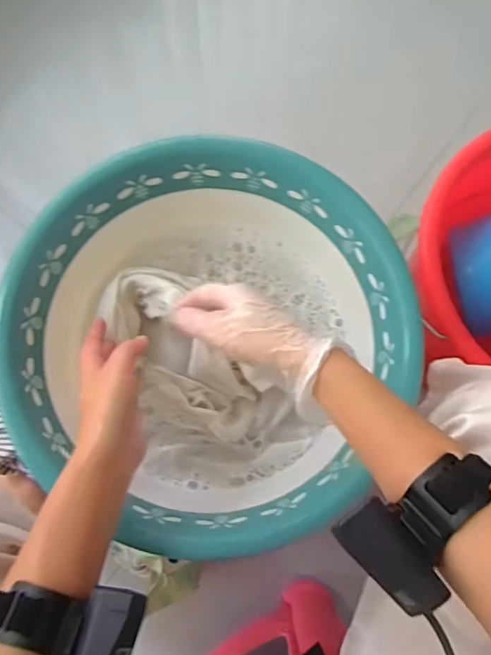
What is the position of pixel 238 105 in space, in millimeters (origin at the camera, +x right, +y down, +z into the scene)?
(-28, -822, 2033)

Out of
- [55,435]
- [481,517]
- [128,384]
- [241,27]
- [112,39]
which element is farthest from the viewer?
[241,27]

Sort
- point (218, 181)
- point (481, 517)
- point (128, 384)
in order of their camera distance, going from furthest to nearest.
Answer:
point (218, 181) → point (128, 384) → point (481, 517)

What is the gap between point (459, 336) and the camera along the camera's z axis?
57.1cm

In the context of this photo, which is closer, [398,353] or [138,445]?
[138,445]

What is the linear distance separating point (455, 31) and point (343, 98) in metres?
0.53

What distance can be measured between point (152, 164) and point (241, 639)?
1.992 feet

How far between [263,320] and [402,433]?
12.1 cm

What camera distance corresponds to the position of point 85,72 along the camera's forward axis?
1358 mm

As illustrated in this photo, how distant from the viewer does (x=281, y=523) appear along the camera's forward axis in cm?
44.0

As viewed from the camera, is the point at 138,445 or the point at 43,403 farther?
the point at 43,403

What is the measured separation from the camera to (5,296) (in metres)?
0.47

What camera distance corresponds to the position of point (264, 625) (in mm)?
707

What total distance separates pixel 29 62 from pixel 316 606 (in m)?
1.25

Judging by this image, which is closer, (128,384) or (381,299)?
(128,384)

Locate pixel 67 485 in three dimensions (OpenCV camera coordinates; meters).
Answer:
(-0.126, 0.111, 0.373)

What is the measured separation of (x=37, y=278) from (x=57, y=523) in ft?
0.77

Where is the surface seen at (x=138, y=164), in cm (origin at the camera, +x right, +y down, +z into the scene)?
(-10.1, -15.2, 50.6)

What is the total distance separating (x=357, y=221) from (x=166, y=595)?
0.47 meters

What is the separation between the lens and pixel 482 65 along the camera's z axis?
1.92 meters

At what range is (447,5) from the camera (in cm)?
189.0

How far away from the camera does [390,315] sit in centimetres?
49.6

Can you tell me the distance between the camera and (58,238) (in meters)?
0.51
